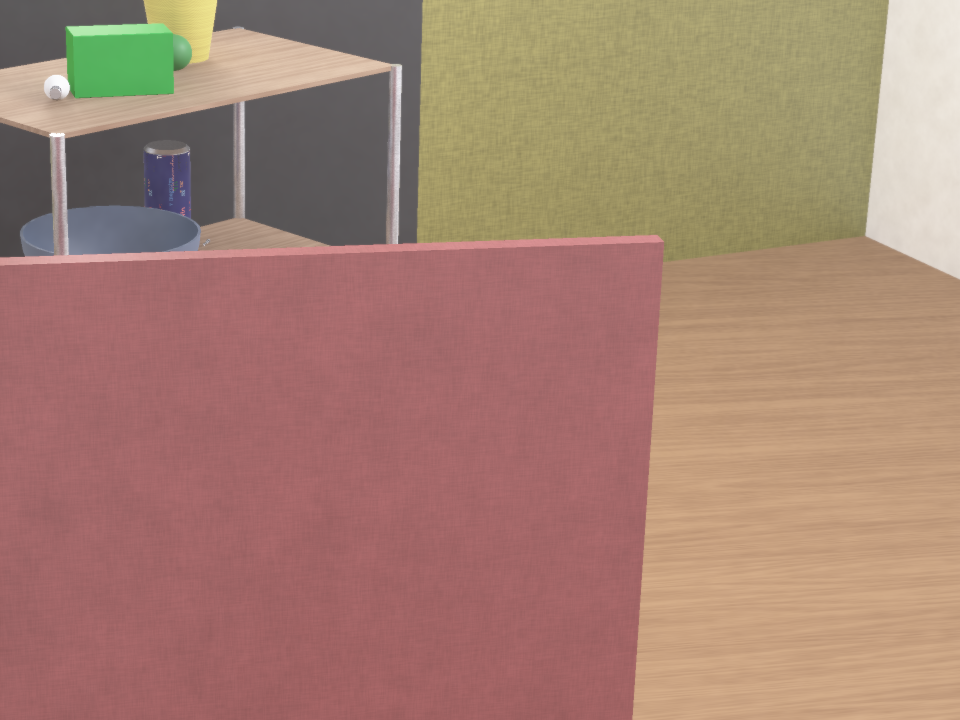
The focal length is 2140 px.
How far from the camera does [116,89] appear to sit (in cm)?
223.0

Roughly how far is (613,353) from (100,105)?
685mm

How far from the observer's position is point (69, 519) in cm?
175.2

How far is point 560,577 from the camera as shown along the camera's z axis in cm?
187.2

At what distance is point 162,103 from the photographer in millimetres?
2213

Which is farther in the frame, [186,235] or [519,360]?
[186,235]

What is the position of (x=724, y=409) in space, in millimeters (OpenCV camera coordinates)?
(518, 105, 4529)

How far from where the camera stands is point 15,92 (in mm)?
2236

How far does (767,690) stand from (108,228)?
1485 mm

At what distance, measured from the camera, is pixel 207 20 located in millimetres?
2381

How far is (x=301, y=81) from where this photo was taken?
7.633 ft

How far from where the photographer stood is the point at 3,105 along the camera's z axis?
7.160 feet

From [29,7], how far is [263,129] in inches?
12.98

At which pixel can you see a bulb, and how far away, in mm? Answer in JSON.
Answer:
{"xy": [56, 87], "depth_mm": 2184}

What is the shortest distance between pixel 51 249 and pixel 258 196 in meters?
0.459

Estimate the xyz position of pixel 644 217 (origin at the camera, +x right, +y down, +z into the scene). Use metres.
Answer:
(0.416, -0.360, 5.404)

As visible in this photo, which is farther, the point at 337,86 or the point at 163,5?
the point at 337,86

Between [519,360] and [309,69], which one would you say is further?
[309,69]
